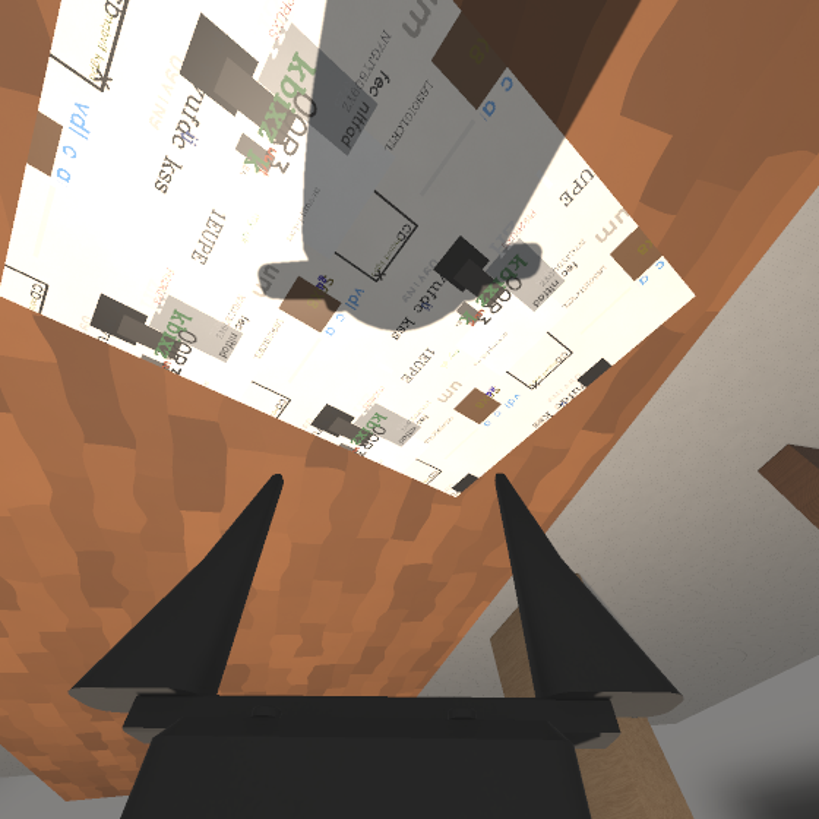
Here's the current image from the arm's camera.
Query: how far away is the sheet of paper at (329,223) from the camera in this shot
A rough figure will do.
Result: Looks like 19cm.
Query: What's the sideways correction so the jaws line up with the sheet of paper? A rough figure will do.
Result: Roughly 3cm to the left for the sheet of paper.
Query: how far forward must the claw go to be level with the surface at (582,179)
A rough figure will do.
Result: Around 13cm to go.
Query: Compare the surface at (366,321) and the surface at (470,164): which is nearer the fingertips?
Result: My pick is the surface at (366,321).
